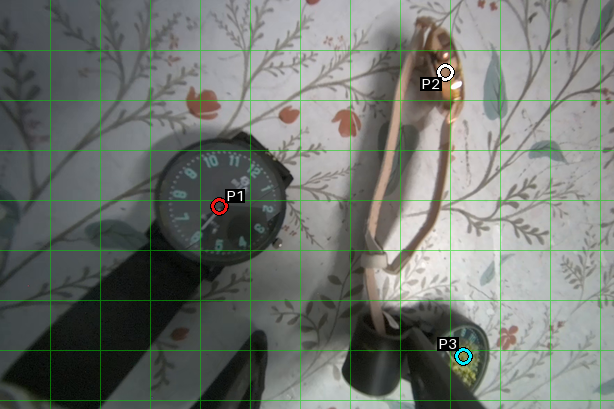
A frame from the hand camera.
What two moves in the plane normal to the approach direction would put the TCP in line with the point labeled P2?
Right 3.8 centimeters / up 9.1 centimeters

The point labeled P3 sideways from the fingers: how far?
Right 6.0 centimeters

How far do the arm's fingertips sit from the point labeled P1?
6.6 centimeters

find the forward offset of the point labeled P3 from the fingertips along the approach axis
0.6 centimeters

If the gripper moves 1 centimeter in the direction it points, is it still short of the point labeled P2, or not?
Yes

